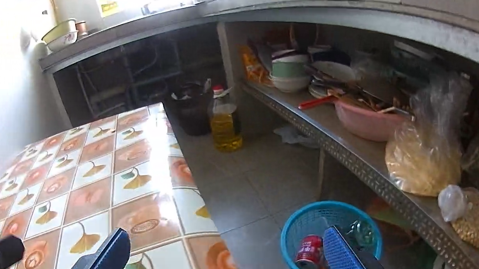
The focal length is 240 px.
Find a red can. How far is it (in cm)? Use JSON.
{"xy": [309, 259], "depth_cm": 50.0}
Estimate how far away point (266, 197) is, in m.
0.961
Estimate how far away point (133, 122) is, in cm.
59.1
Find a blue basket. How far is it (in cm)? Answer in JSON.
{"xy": [315, 217], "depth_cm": 61.8}
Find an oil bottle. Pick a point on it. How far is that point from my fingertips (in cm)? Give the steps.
Where the fingertips would meet: pixel (230, 232), depth ≈ 12.9 cm
Oil bottle: pixel (224, 118), depth ≈ 119.7 cm
Ahead = object depth - fingertip depth = 119.7 - 12.9 = 106.8 cm
Right of the fingertips ≈ -2.1 cm
Down from the fingertips ≈ -27.4 cm
Straight-line distance = sqrt(ahead^2 + right^2 + down^2) = sqrt(106.8^2 + (-2.1)^2 + (-27.4)^2) = 110.3 cm
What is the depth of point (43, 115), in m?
0.929
